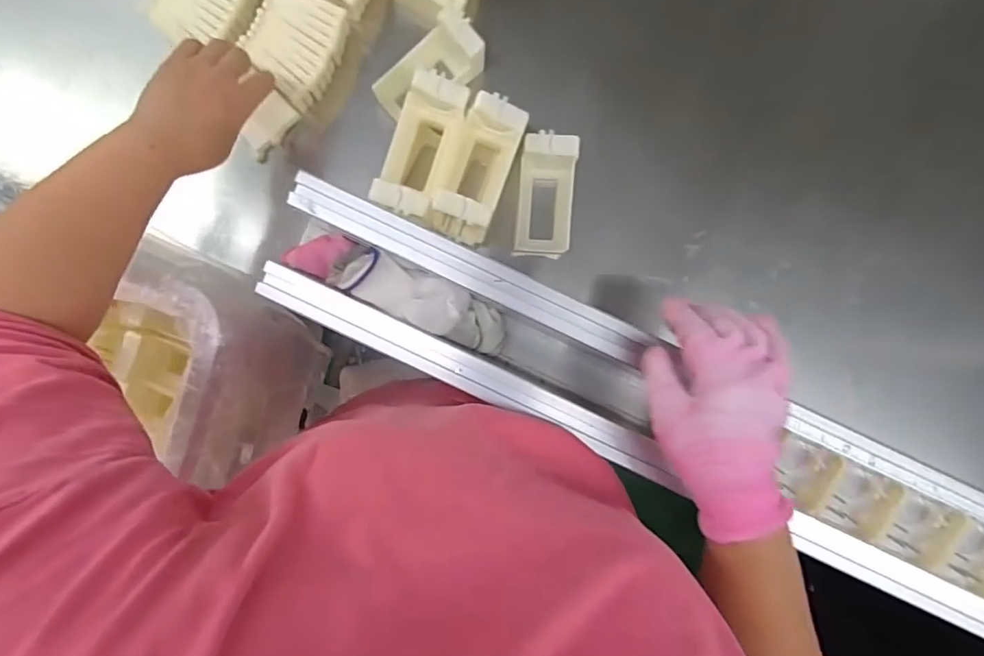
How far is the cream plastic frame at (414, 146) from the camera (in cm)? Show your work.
Endpoints: (447, 78), (397, 214)
True size ≈ 12.6 cm
Size in the image = sqrt((447 - 397)^2 + (214 - 78)^2) = 145 px
Focal length ≈ 530 px
Depth = focal length * true size / size in the image = 530 * 12.6 / 145 = 46.1 cm
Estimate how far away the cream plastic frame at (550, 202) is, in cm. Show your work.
Endpoints: (550, 132), (537, 256)
True size ≈ 12.0 cm
Size in the image = sqrt((550 - 537)^2 + (256 - 132)^2) = 125 px
Depth = focal length * true size / size in the image = 530 * 12.0 / 125 = 50.9 cm
